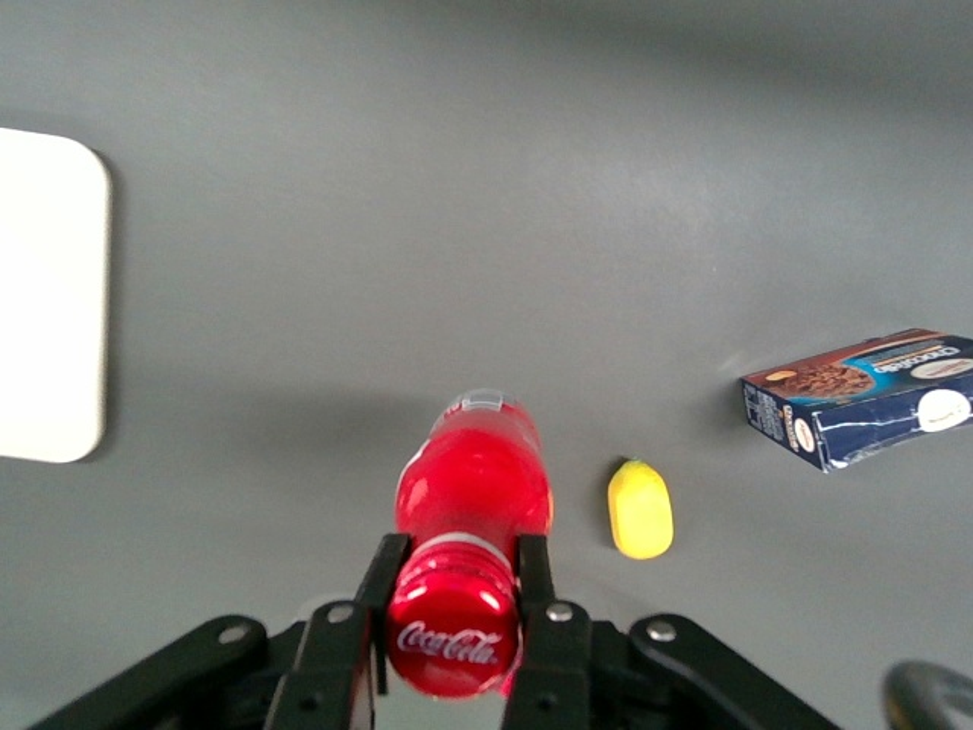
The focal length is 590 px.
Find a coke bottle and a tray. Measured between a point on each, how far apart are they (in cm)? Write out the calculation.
Coke bottle: pixel (473, 484), depth ≈ 16.4 cm
Tray: pixel (44, 288), depth ≈ 48.1 cm
Difference across the image ≈ 38.0 cm
Depth difference = 48.1 − 16.4 = 31.7 cm
Straight-line distance = √(difference across the image² + depth difference²) = √(38.0² + 31.7²) = 49.5 cm
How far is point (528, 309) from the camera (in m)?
0.485
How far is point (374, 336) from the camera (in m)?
0.489
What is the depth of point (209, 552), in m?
0.521
